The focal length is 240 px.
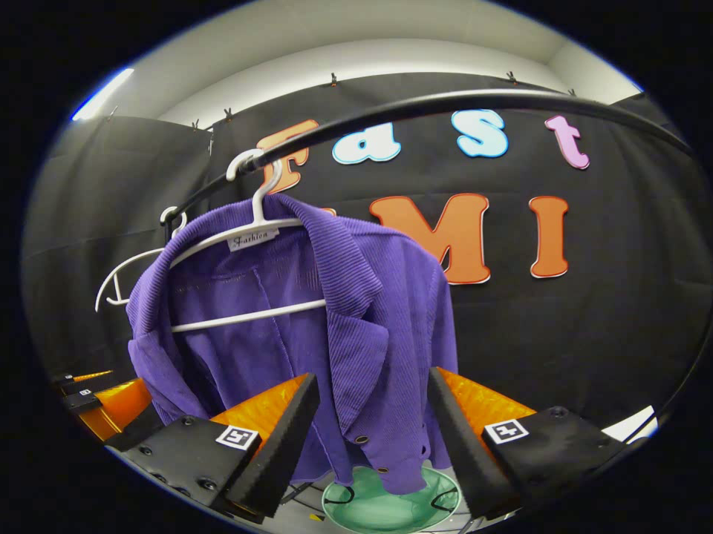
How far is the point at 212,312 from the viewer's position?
8.58 inches

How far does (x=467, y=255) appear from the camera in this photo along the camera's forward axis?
69.2cm

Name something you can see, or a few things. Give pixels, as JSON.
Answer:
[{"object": "hamper", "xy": [391, 508]}]

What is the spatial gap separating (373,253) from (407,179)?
58.8 cm

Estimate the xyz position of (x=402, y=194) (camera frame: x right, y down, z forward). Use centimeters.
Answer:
(14.6, -26.6, 72.9)

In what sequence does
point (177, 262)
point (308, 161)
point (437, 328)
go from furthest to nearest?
point (308, 161) → point (437, 328) → point (177, 262)

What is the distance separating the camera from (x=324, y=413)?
248 millimetres

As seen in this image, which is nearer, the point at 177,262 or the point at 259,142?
the point at 177,262

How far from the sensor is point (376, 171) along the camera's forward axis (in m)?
0.746

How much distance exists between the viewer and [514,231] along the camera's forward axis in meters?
0.648

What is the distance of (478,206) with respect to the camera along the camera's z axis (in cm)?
67.1

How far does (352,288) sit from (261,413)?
15.7 centimetres

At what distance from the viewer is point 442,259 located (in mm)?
711

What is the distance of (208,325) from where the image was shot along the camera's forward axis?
0.686ft

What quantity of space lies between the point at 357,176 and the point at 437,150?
299 mm

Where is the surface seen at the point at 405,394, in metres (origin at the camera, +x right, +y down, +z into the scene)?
(0.060, 0.181, 0.255)

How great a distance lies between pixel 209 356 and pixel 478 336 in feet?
2.551

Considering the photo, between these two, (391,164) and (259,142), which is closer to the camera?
(391,164)
